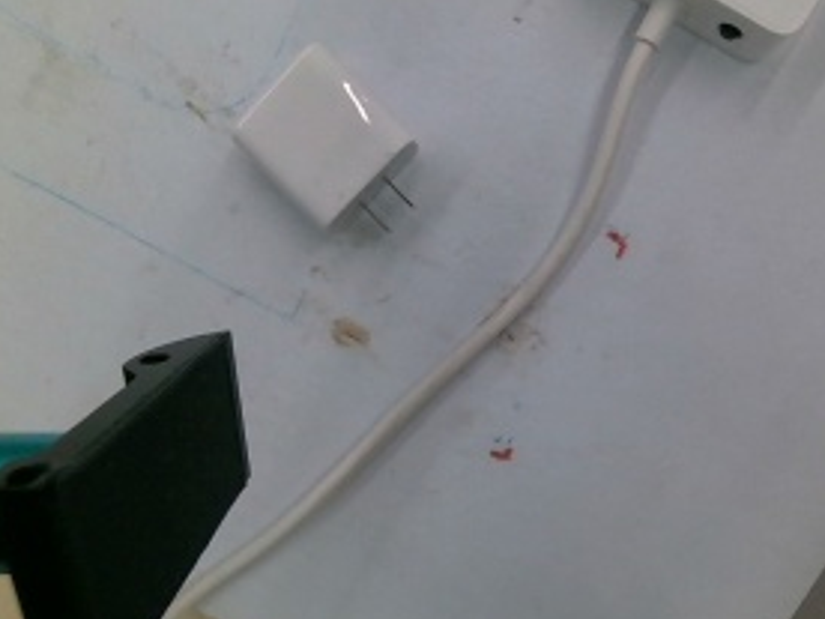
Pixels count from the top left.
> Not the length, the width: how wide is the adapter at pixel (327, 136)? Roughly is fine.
I'd estimate 50 millimetres.
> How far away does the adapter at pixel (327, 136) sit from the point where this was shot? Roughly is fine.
Its depth is about 227 millimetres.
